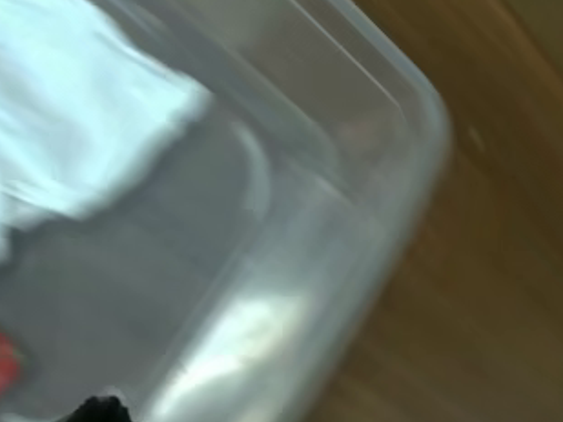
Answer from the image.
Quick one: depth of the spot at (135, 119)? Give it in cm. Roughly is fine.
~25cm.
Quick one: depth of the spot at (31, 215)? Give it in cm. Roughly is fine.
~23cm.
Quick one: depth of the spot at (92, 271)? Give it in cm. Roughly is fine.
~25cm.
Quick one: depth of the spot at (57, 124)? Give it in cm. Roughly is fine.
~24cm.
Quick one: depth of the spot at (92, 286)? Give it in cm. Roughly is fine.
~25cm.
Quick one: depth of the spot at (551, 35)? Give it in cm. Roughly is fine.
~35cm.
